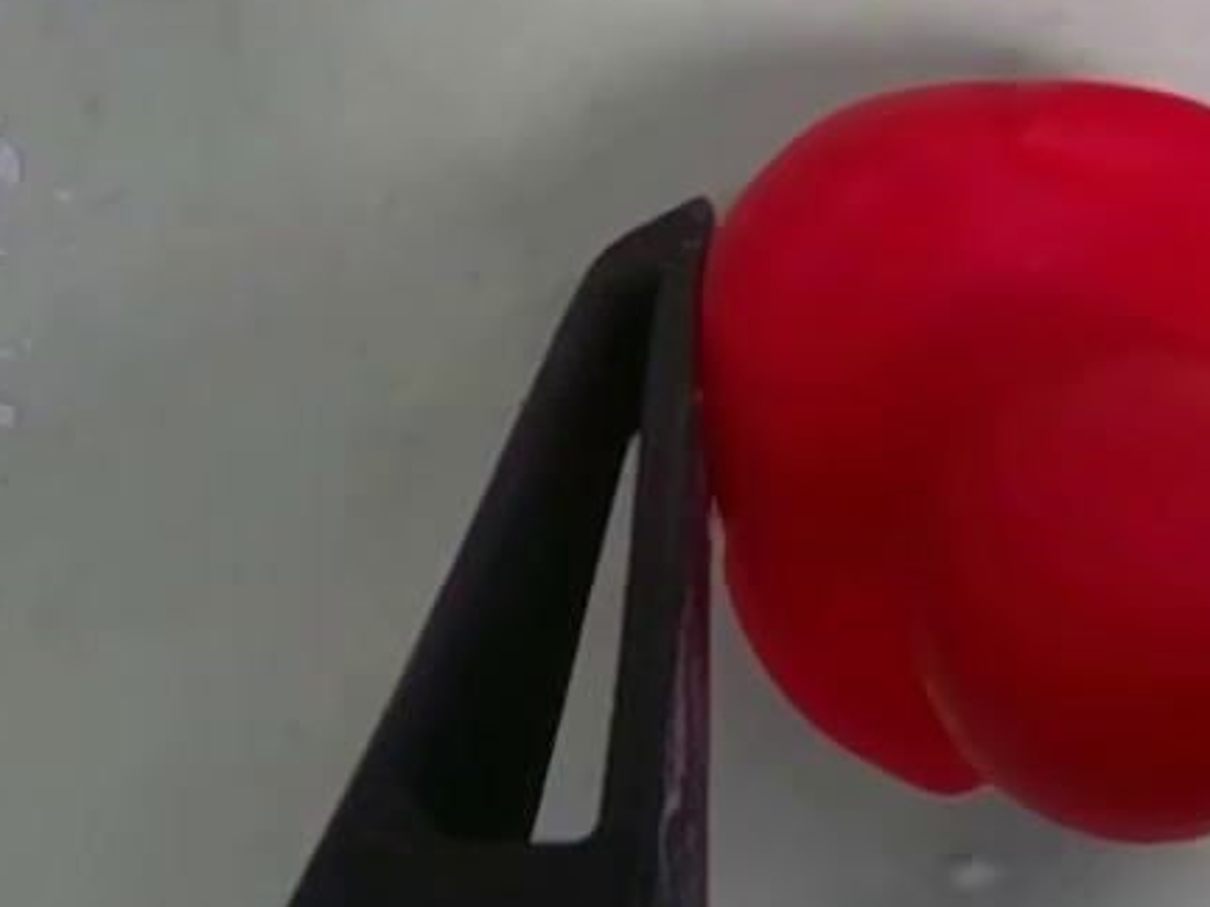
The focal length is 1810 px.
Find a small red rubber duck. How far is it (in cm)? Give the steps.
Position in the image: (1026, 264)
Edges: (1001, 82), (1074, 826)
Apparent size = sqrt((1074 - 1001)^2 + (826 - 82)^2) = 748 px
Physical size: about 5.2 cm
Depth = focal length * physical size / apparent size = 1810 * 5.2 / 748 = 12.6 cm
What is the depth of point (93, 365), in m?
0.136
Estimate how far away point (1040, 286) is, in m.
0.125
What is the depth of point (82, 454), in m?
0.137
